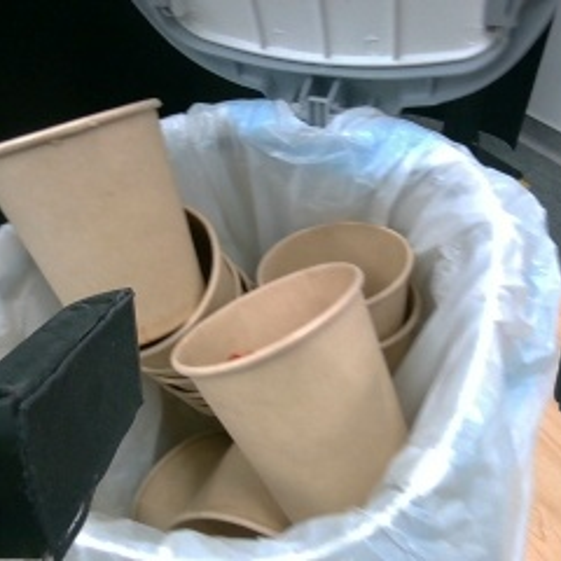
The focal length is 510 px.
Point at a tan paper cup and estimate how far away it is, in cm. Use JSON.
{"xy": [279, 358], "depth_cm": 14.3}
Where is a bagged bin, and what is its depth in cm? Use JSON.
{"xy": [276, 176], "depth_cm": 24.7}
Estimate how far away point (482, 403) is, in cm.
13.6
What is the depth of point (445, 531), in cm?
12.1
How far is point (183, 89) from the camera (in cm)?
130.0
